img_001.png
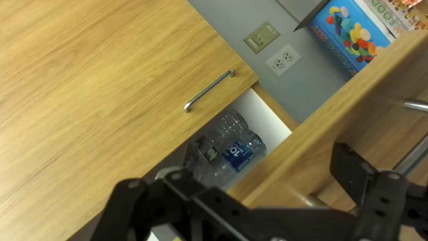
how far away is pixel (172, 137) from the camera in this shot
0.404 m

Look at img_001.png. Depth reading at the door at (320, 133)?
0.145 m

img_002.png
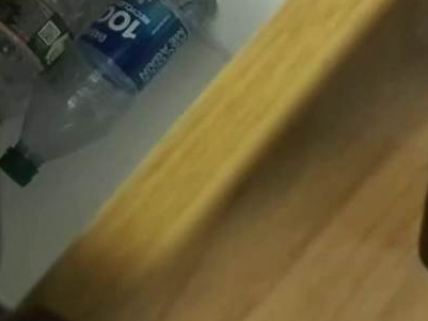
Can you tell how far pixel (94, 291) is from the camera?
0.134 m

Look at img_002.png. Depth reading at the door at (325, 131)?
0.146 m

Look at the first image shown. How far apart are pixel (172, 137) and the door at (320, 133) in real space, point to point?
0.291 m

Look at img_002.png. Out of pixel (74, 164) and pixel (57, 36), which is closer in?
pixel (57, 36)

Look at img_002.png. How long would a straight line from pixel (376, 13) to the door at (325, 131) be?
0.022 m

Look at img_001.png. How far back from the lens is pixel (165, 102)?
0.416 m

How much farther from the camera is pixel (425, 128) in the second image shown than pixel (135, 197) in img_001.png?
0.061 m

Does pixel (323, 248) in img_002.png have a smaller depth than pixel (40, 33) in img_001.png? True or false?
true

